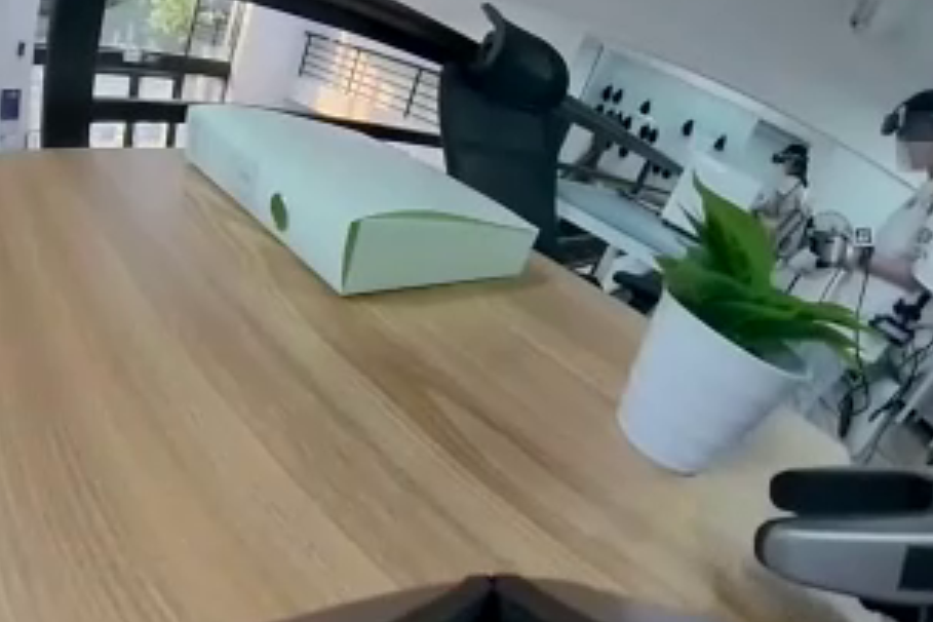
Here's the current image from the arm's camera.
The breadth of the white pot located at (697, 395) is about 8.5 cm.
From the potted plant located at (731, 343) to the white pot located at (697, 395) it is 3.8 cm.
